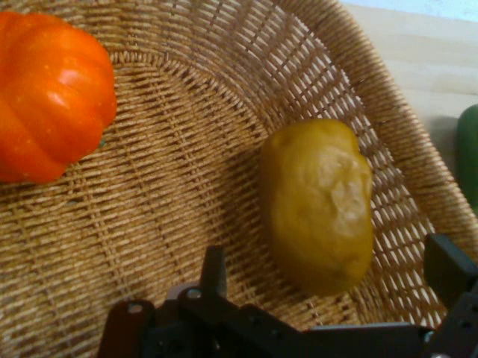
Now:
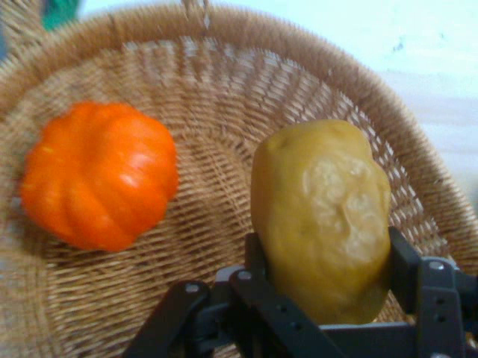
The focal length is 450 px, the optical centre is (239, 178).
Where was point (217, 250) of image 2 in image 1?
[162, 185]
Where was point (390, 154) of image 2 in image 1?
[346, 83]
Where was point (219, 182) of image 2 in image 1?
[162, 113]
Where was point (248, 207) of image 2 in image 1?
[195, 140]
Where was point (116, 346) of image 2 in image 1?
[47, 291]
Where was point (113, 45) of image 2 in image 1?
out of view
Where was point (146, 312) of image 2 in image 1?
[81, 253]
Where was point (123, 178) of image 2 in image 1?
[50, 95]
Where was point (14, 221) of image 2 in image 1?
out of view
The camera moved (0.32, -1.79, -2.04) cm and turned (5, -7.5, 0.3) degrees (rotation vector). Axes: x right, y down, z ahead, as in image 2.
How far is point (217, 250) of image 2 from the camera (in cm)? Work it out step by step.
Match in image 1: (162, 185)
Lens distortion: small
Without the rotation = (162, 185) rotated by (-5, 7.5, -0.3) degrees = (222, 224)
Disparity in y = 224 - 250 = -26 px
Pixels from centre = 224 - 178 = 46 px
Depth = (focal length × move down - pixels from centre × move ahead) / disparity = (450 × (-1.79) - 46 × (-2.04)) / (-26) = (-805.5 - (-93.84)) / (-26) = -711.66 / (-26) = 27.4 cm
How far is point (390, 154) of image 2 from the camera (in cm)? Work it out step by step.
Match in image 1: (346, 83)
Lens distortion: small
Without the rotation = (346, 83) rotated by (-5, 7.5, -0.3) degrees = (408, 120)
Disparity in y = 120 - 154 = -34 px
Pixels from centre = 120 - 178 = -58 px
Depth = (focal length × move down - pixels from centre × move ahead) / disparity = (450 × (-1.79) - (-58) × (-2.04)) / (-34) = (-805.5 - 118.32) / (-34) = -923.82 / (-34) = 27.2 cm
